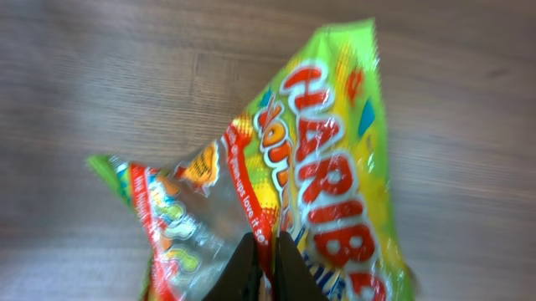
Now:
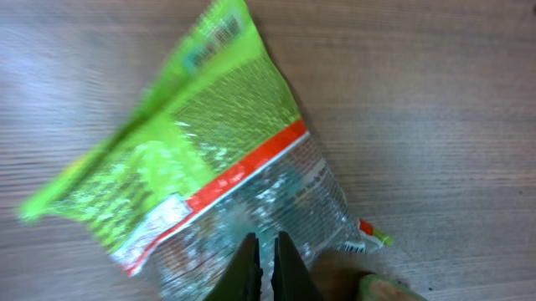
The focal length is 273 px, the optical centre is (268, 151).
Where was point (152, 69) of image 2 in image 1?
[232, 82]
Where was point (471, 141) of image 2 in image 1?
[433, 158]
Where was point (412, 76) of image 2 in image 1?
[398, 108]
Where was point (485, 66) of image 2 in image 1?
[450, 108]
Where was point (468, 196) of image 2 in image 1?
[426, 196]
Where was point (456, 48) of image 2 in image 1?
[431, 93]
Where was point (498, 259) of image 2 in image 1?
[441, 244]
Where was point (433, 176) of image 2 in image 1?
[403, 178]
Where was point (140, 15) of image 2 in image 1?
[231, 47]
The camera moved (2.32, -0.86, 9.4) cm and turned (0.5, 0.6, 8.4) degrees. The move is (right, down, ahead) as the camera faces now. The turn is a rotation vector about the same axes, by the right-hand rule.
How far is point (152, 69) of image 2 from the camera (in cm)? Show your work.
Match in image 1: (232, 82)
Lens distortion: small
Without the rotation = (232, 82) rotated by (-0.5, -0.6, -8.4) degrees = (220, 91)
Parallax in x = 220 − 152 = 68 px
Pixels from centre = 220 − 268 = -48 px
Depth = (focal length × move right − pixels from centre × move ahead) / parallax = (273 × 2.32 − (-48) × 9.4) / 68 = (633.36 − (-451.2)) / 68 = 1084.56 / 68 = 15.9 cm
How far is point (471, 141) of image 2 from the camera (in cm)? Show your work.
Match in image 1: (433, 158)
Lens distortion: small
Without the rotation = (433, 158) rotated by (-0.5, -0.6, -8.4) degrees = (429, 137)
Parallax in x = 429 − 471 = -42 px
Pixels from centre = 429 − 268 = 161 px
Depth = (focal length × move right − pixels from centre × move ahead) / parallax = (273 × 2.32 − 161 × 9.4) / (-42) = (633.36 − 1513.4) / (-42) = -880.04 / (-42) = 21.0 cm
